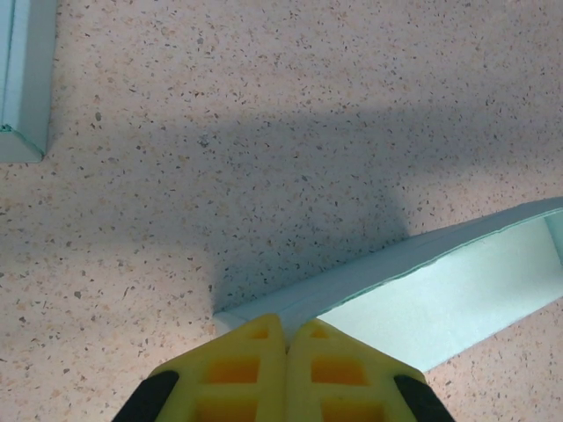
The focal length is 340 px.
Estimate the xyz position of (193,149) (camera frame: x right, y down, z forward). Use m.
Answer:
(-0.057, -0.040, 0.221)

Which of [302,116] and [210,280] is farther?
[302,116]

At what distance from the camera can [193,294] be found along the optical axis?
208 millimetres

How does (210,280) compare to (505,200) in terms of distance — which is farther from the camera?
(505,200)

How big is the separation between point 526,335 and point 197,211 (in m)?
0.282

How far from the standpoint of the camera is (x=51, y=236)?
0.190 m

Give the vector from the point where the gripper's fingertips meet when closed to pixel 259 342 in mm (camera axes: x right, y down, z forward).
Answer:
(-6, -5, -18)

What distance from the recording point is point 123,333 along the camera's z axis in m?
0.193

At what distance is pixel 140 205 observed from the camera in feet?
0.676

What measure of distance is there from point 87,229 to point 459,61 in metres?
0.325

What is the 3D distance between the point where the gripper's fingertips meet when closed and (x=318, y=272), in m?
0.143

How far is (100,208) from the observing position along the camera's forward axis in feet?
0.654

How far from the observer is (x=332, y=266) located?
0.237 metres

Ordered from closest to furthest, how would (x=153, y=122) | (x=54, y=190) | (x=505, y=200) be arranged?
(x=54, y=190) → (x=153, y=122) → (x=505, y=200)

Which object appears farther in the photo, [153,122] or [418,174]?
[418,174]

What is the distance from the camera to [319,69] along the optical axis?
25.8 centimetres

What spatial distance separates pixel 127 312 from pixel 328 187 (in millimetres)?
151

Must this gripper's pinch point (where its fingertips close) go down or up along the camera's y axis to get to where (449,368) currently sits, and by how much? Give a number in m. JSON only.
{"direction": "down", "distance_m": 0.084}

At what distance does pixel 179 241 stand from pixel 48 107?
0.108 meters

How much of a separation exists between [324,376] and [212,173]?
0.171 meters

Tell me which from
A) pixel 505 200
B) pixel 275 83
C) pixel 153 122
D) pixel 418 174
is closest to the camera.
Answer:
pixel 153 122

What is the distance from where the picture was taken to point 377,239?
9.88 inches

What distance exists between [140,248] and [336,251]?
0.420 feet

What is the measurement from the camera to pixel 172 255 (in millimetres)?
207

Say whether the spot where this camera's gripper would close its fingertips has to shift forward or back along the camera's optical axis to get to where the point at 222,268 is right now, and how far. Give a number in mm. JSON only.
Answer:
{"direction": "forward", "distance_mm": 122}

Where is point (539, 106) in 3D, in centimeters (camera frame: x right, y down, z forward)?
(24.8, -10.0, 32.6)

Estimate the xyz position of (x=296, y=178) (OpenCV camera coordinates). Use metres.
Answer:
(0.011, -0.022, 0.239)
